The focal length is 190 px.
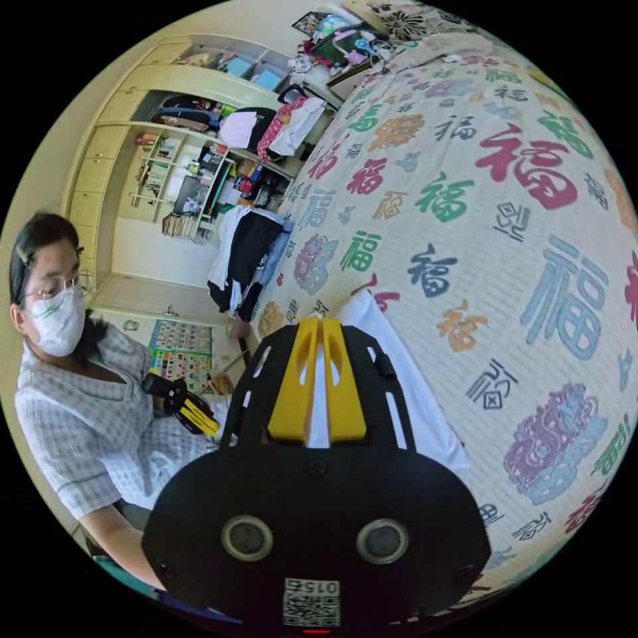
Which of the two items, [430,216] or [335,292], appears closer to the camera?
[430,216]

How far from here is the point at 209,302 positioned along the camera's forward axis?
2499 millimetres

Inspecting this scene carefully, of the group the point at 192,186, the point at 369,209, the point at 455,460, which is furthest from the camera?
the point at 192,186

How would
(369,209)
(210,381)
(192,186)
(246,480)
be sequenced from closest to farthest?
(246,480) → (369,209) → (210,381) → (192,186)

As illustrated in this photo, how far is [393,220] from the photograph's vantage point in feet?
1.027

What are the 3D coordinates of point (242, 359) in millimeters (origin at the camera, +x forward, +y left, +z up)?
(1930, 851, -365)

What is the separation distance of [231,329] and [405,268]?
2064 mm

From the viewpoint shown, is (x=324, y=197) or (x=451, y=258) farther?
(x=324, y=197)

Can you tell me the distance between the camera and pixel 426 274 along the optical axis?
0.258m

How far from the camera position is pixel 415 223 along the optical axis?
276 mm

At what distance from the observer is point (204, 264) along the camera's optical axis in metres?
2.424

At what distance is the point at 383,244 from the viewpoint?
1.076 feet

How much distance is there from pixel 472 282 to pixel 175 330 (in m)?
2.430

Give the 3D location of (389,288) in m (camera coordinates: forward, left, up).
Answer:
(0.310, -0.121, 0.064)

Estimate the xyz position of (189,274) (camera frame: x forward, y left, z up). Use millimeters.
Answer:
(2396, 1982, 780)

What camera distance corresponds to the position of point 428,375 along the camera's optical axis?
0.241m

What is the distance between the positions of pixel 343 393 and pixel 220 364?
1.990m

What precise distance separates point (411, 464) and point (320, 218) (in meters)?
0.583

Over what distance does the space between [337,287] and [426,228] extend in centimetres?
22.2

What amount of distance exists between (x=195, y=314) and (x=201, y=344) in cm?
60.4

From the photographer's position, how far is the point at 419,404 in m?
0.245

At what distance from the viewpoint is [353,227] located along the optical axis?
0.395 metres

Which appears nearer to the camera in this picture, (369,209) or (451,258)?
(451,258)
